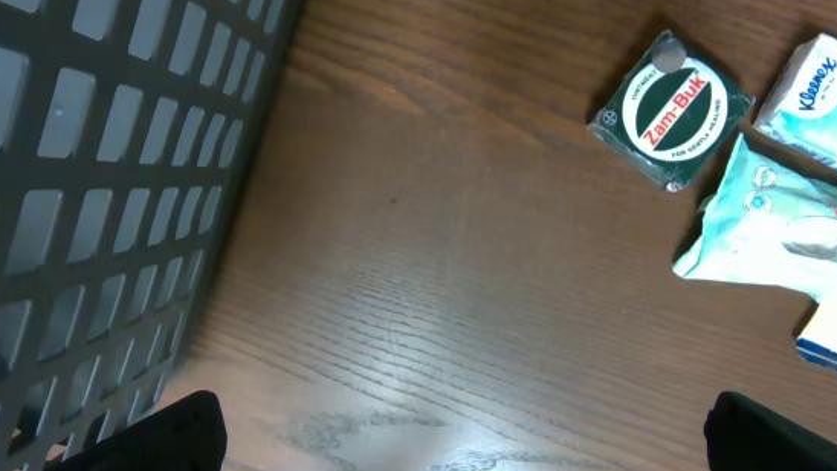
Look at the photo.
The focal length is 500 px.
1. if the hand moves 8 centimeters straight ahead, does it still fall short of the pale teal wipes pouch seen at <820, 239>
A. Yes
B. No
A.
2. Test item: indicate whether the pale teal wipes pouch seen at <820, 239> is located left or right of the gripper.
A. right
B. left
A.
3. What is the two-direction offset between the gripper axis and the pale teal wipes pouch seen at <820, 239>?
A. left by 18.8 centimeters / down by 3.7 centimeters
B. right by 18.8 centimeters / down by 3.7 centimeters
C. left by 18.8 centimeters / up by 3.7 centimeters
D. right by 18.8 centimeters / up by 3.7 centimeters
B.
